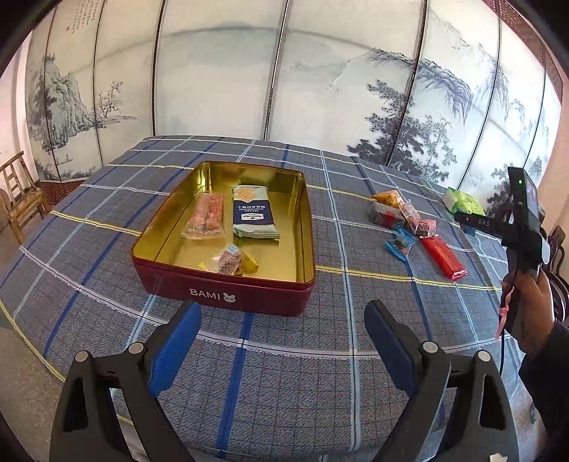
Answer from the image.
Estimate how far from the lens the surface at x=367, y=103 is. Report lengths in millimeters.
Estimated at 649 mm.

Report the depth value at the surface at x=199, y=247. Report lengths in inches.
Depth: 10.3 in.

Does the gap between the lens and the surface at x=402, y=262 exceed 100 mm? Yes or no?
Yes

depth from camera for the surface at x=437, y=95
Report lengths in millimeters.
It's roughly 563 mm from the lens.

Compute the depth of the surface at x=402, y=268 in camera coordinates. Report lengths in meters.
Estimated at 0.287 m.

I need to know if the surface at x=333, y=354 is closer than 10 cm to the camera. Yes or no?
No

